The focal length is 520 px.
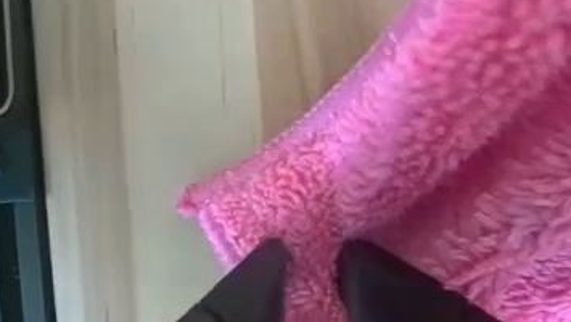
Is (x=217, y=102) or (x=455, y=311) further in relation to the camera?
(x=217, y=102)

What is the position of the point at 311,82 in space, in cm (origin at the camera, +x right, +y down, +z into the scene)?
(0.4, -1.3, 9.0)

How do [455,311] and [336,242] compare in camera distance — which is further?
[336,242]

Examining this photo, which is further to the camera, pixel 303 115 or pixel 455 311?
pixel 303 115

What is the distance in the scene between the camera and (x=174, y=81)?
3.67 inches

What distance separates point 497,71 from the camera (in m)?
0.088

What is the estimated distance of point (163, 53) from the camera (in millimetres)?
93

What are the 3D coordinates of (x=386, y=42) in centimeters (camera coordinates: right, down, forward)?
(1.7, -2.0, 8.8)

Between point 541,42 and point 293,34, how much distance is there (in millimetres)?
41

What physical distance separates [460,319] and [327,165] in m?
0.036

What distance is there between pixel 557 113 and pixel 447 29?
0.025m

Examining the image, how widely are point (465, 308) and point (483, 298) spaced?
0.025 metres

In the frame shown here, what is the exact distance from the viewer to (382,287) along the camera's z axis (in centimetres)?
8.3

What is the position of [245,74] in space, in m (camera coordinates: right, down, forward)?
(-0.007, -0.015, 0.091)

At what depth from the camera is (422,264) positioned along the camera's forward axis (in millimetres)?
98

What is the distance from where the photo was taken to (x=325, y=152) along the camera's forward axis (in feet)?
0.310

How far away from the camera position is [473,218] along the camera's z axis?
95mm

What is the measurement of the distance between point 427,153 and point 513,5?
2.8cm

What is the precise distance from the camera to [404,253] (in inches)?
3.92

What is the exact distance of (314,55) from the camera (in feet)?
0.293

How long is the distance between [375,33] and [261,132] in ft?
0.084
